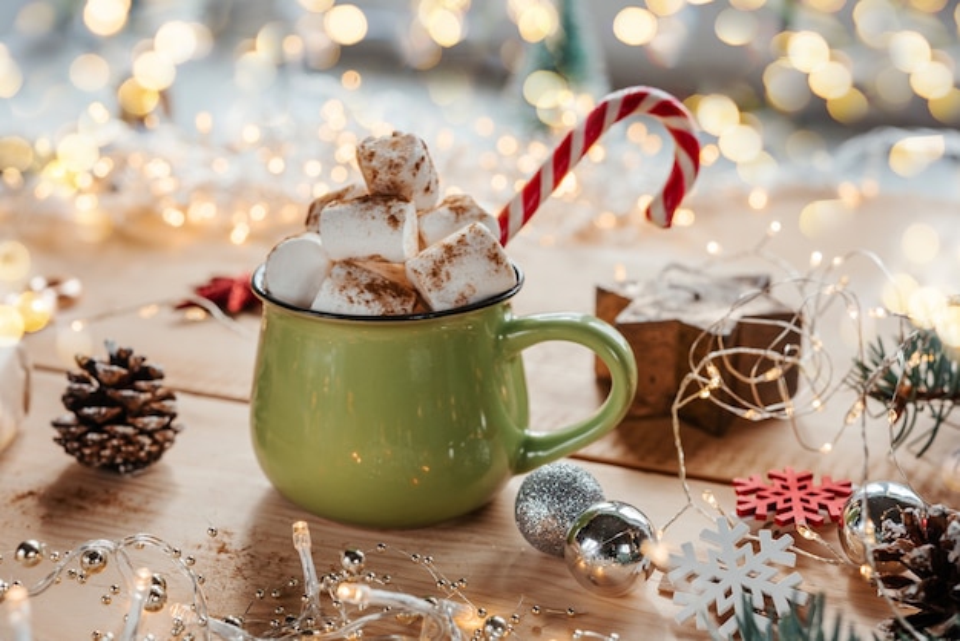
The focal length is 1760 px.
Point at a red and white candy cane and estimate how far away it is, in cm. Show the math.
Position in the image: (592, 134)
Edge pixels: (497, 216), (692, 123)
Size in pixels = sqrt((692 - 497)^2 + (216 - 123)^2) = 216 px
Physical size ≈ 7.4 cm
Distance from the camera = focal length * physical size / size in pixels = 1760 * 7.4 / 216 = 60.3 cm
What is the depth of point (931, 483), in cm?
59.3
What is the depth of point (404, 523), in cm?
55.9
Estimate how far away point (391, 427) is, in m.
0.55
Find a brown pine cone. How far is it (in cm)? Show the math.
Position in the image: (117, 413)
Edge pixels: (111, 341), (121, 473)
Size in pixels = sqrt((121 - 111)^2 + (473 - 341)^2) = 132 px
Physical size ≈ 4.5 cm
Distance from the camera = focal length * physical size / size in pixels = 1760 * 4.5 / 132 = 60.0 cm
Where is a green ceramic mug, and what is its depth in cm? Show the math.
Position in the image: (413, 405)
Edge pixels: (250, 420), (634, 384)
Size in pixels = sqrt((634 - 250)^2 + (420 - 384)^2) = 386 px
Physical size ≈ 12.0 cm
Distance from the camera = focal length * physical size / size in pixels = 1760 * 12.0 / 386 = 54.7 cm
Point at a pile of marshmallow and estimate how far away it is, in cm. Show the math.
Position in the image: (390, 244)
Edge pixels: (267, 259), (497, 229)
Size in pixels = sqrt((497 - 267)^2 + (259 - 229)^2) = 232 px
Physical size ≈ 7.2 cm
Distance from the camera = focal length * physical size / size in pixels = 1760 * 7.2 / 232 = 54.6 cm
